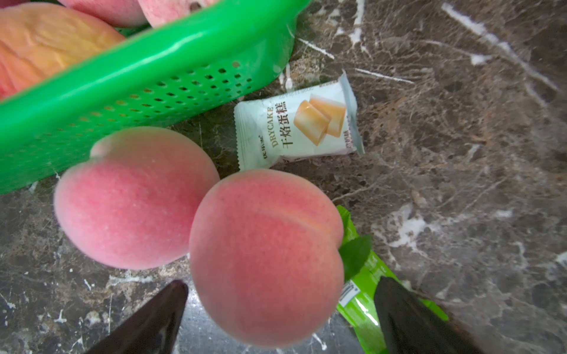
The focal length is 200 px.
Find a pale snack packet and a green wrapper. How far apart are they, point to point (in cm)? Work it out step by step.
Pale snack packet: at (300, 124), depth ≈ 13.2 cm
Green wrapper: at (355, 306), depth ≈ 12.1 cm
Gap across the image ≈ 11.1 cm
Depth gap = 13.2 - 12.1 = 1.1 cm
Total distance = √(gap across the image² + depth gap²) = √(11.1² + 1.1²) = 11.2 cm
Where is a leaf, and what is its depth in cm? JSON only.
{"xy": [355, 250], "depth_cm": 10.1}
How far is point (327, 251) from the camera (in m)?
0.08
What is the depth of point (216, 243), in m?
0.07
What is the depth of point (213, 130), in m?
0.16
